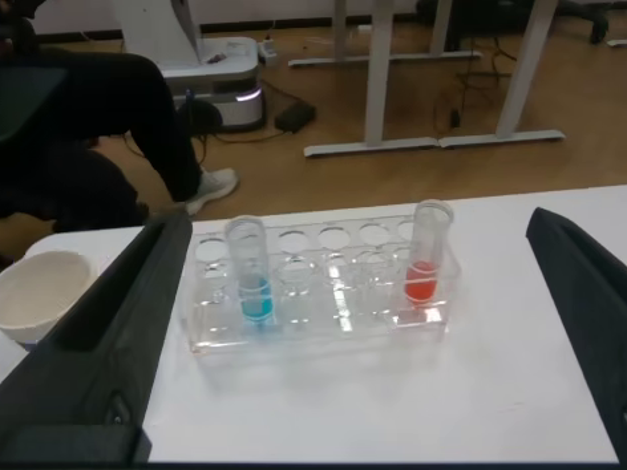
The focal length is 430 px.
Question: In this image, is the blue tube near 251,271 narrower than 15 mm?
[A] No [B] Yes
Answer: [A]

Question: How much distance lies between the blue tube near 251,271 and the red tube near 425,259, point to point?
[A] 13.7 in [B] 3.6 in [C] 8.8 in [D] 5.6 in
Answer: [D]

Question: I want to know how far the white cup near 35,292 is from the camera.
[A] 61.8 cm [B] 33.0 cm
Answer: [B]

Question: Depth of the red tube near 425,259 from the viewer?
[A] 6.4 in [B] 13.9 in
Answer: [B]

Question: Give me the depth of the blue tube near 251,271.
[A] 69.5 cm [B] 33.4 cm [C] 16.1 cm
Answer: [B]

